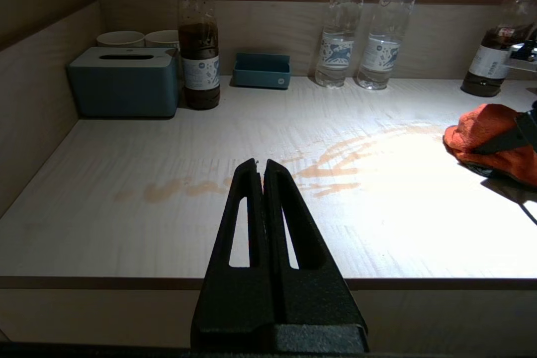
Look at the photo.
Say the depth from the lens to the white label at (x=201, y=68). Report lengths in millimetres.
Roughly 498mm
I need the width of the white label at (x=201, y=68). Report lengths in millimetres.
Roughly 54mm
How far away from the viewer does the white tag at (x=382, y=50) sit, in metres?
Roughly 0.587m
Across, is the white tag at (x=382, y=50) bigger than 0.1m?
No
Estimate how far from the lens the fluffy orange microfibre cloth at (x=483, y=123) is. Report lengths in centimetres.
Roughly 40.6cm
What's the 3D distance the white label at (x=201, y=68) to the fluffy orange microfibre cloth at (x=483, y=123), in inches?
Roughly 15.4in
